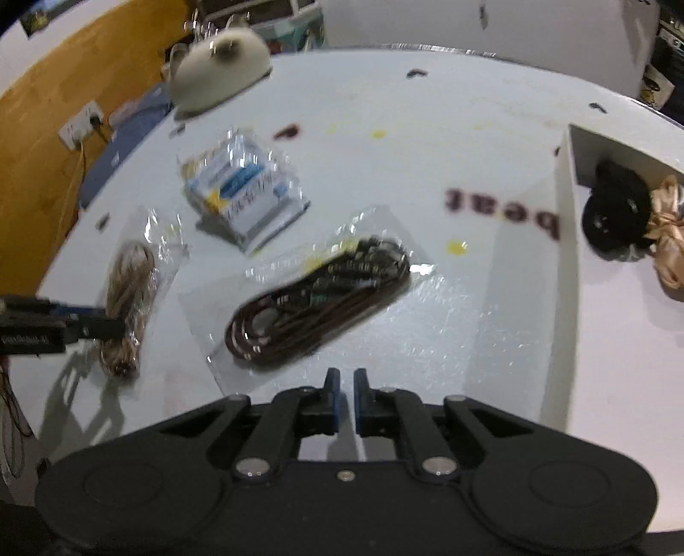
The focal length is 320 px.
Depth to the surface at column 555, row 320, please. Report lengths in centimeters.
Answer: I'd say 16.9 cm.
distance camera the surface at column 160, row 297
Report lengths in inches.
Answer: Somewhere near 9.2 in.
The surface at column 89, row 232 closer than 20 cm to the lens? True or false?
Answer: False
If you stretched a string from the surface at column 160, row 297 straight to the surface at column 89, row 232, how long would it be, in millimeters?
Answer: I get 229 mm.
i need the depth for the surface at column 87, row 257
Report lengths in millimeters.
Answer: 292 mm or so.
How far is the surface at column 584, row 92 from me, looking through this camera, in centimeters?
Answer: The depth is 28.7 cm.
